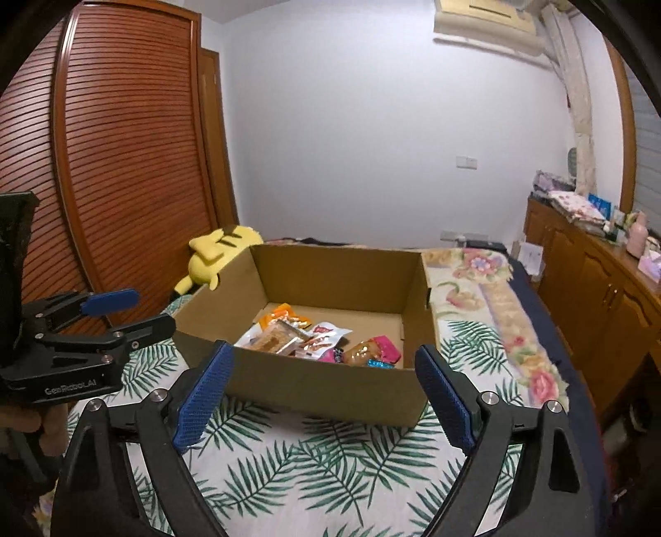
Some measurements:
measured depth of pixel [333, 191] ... 197.9cm
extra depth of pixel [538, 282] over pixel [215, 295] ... 100.0cm
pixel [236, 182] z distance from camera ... 213.3cm
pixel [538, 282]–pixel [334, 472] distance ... 193.3cm
